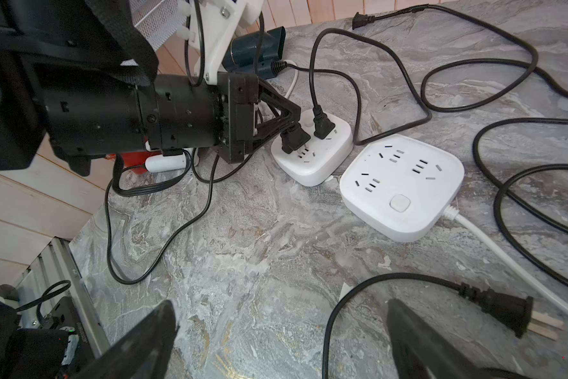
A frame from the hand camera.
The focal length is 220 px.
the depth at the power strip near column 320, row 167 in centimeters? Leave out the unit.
27.3
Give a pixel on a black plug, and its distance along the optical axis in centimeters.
column 295, row 139, 27.9 cm
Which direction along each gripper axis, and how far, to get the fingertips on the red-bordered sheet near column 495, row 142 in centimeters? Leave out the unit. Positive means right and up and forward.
not in view
